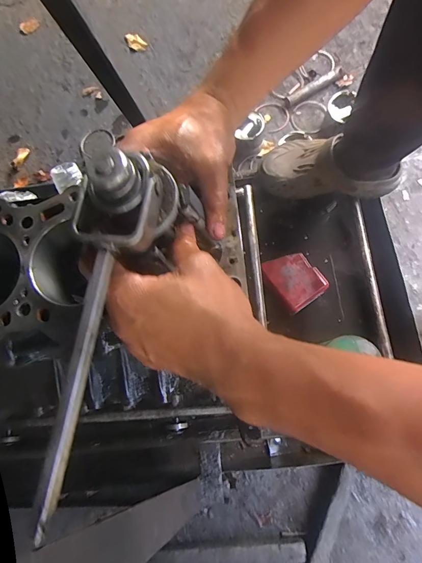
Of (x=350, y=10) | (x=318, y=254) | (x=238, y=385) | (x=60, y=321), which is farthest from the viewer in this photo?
(x=318, y=254)

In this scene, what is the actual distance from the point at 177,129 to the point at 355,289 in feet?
2.24

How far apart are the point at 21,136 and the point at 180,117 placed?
96.1cm

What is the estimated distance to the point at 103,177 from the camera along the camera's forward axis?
0.21 m

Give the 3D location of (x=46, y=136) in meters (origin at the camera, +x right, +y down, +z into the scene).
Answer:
(-0.471, -0.413, 1.023)

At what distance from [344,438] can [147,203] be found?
16.8cm

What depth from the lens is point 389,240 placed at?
0.75 m

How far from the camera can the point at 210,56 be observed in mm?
1085

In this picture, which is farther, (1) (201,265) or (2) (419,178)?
(2) (419,178)

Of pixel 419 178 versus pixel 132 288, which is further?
pixel 419 178

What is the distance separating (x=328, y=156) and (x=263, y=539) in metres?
0.77

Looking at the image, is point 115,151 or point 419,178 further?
point 419,178

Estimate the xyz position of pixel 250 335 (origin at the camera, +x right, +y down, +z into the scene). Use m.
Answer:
(0.022, 0.031, 0.202)

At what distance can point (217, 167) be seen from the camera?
11.10 inches

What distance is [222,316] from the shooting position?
20.9 centimetres

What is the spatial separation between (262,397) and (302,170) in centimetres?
58.9

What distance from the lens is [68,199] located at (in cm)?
38.1

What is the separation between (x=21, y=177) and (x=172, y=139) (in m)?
0.91

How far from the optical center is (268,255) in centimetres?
88.1

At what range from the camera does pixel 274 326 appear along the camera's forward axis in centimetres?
83.4

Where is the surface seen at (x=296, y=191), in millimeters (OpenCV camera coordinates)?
(166, -175, 697)

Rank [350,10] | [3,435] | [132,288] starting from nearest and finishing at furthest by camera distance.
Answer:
[132,288] < [350,10] < [3,435]

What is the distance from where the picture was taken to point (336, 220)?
876 millimetres
